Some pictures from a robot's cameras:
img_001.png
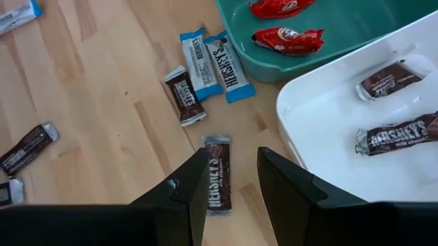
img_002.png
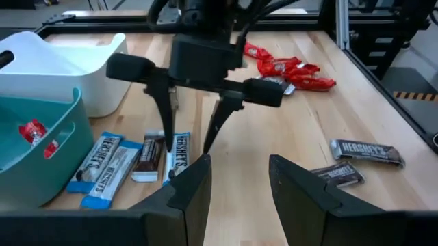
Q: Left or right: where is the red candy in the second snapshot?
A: left
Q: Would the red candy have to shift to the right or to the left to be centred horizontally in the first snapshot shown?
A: left
